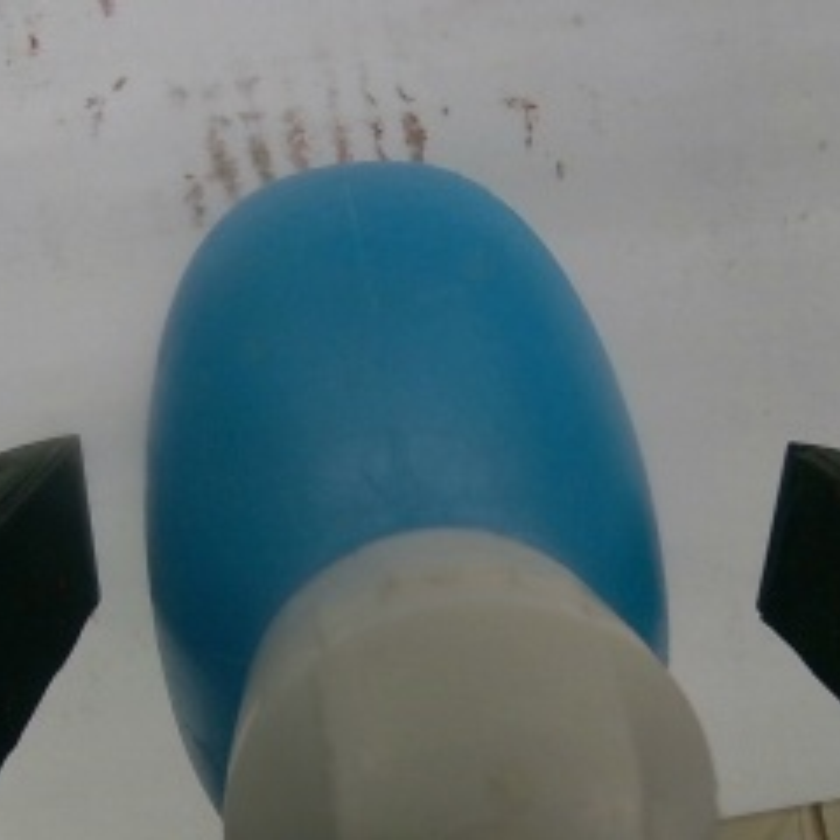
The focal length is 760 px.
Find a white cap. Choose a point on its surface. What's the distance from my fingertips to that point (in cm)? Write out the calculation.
Where the fingertips would meet: pixel (419, 466), depth ≈ 11.2 cm
White cap: pixel (467, 708), depth ≈ 4.5 cm
Ahead = object depth - fingertip depth = 4.5 - 11.2 = -6.7 cm
Right of the fingertips ≈ -0.4 cm
Down from the fingertips ≈ 1.0 cm
Total distance = sqrt(ahead^2 + right^2 + down^2) = sqrt((-6.7)^2 + (-0.4)^2 + 1.0^2) = 6.8 cm
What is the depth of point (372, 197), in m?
0.08
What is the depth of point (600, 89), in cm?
22.2
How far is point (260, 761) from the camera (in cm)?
4.5
